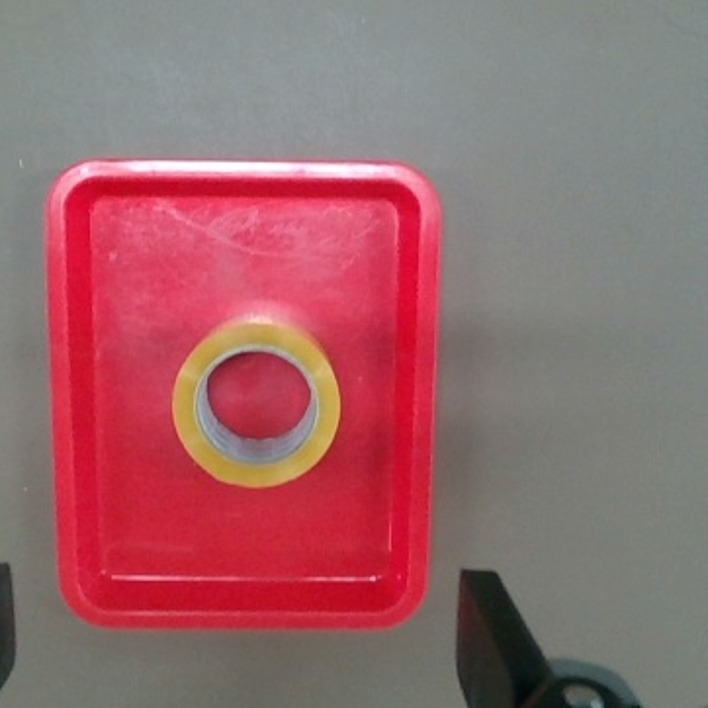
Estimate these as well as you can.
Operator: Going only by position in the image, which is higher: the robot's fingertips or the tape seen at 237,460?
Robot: the tape seen at 237,460
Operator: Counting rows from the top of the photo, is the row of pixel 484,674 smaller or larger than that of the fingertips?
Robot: larger
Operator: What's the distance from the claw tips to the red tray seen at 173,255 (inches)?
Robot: 15.6
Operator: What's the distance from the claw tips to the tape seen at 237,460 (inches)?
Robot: 13.8
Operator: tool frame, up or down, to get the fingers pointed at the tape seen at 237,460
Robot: down
